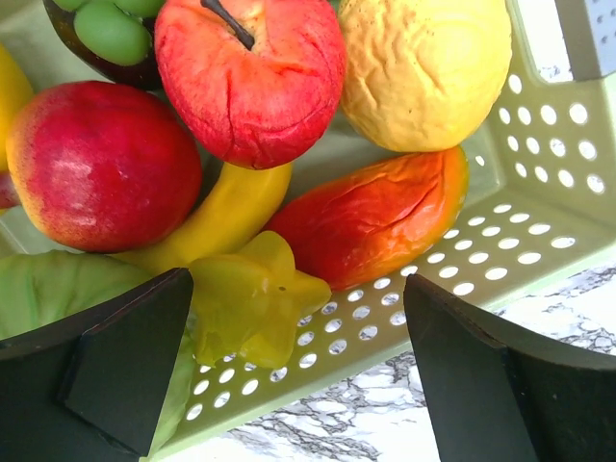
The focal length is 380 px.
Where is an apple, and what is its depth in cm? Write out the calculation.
Pixel: (251, 69)
Endpoints: (163, 84), (342, 84)
Size in pixels = 342 - 163 = 179 px
Real size ≈ 5.8 cm
Depth = focal length * real size / size in pixels = 380 * 5.8 / 179 = 12.3 cm
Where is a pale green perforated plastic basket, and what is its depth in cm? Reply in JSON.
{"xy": [535, 223], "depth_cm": 16.6}
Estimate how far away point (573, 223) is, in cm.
15.7
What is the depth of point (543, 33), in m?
0.194
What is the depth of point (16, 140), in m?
0.135
